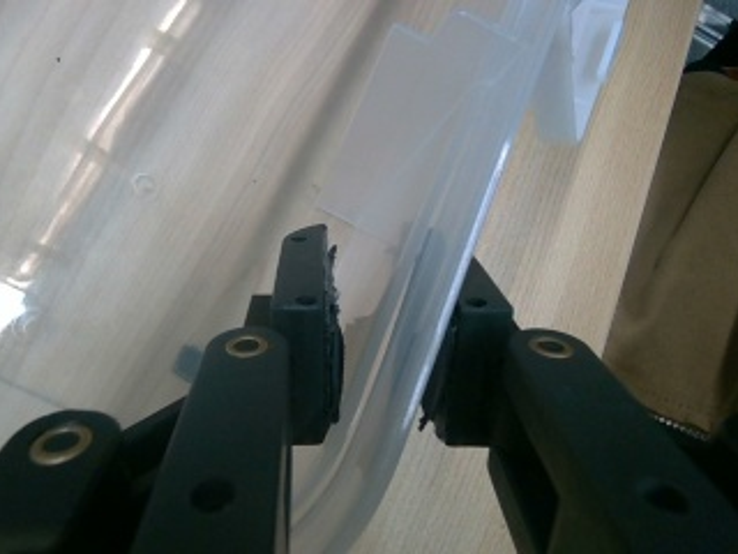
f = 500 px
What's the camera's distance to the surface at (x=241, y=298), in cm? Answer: 16.1
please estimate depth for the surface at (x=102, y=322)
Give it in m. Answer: 0.149
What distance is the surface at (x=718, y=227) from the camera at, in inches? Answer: 9.2
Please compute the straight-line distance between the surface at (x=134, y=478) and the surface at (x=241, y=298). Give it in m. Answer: 0.100
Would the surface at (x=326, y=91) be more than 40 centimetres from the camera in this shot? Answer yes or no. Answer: no
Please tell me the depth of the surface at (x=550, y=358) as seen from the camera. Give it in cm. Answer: 7.5
